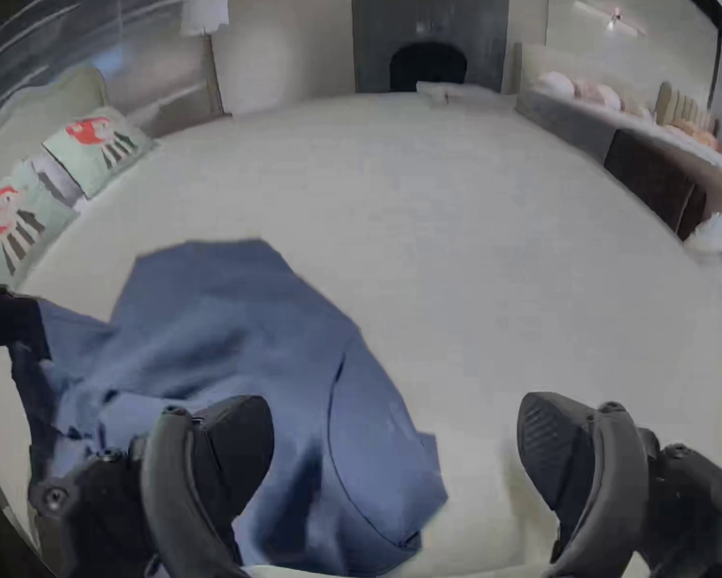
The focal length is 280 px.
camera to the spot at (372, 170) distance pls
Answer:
0.390 metres
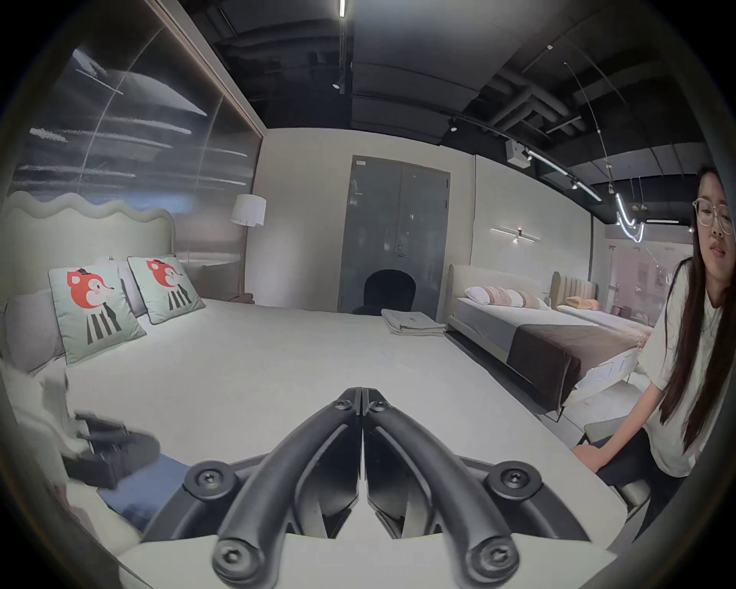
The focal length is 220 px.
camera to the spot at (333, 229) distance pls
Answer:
2.801 metres
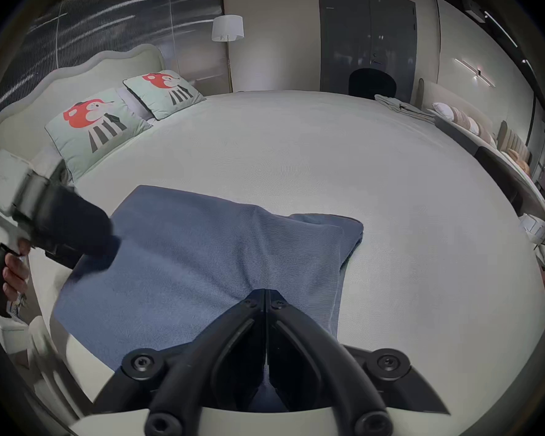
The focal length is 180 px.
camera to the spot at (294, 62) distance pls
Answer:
1.823 metres
